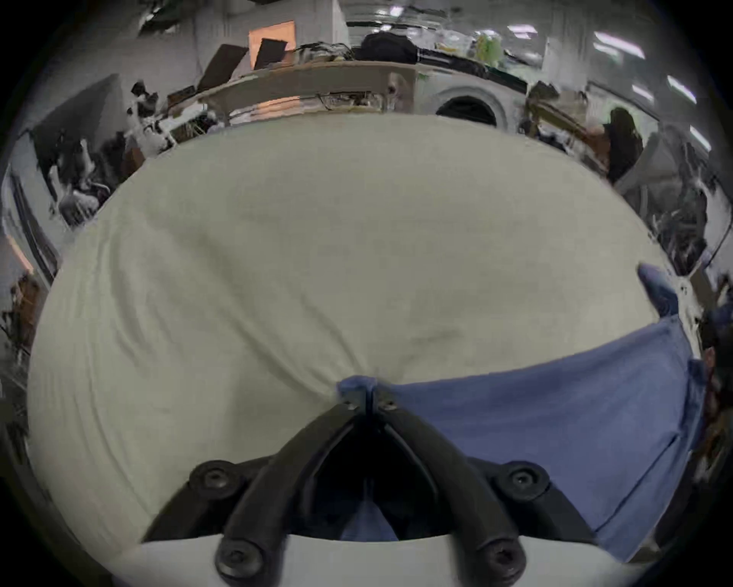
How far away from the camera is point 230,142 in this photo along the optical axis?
36.0 centimetres

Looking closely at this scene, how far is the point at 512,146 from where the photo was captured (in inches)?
15.04

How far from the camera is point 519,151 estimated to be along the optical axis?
1.213ft

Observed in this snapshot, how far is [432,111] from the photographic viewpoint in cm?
73.8

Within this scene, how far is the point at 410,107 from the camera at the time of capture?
738 mm

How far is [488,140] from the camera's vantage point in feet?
1.241

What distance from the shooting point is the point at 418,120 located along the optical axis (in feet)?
1.447
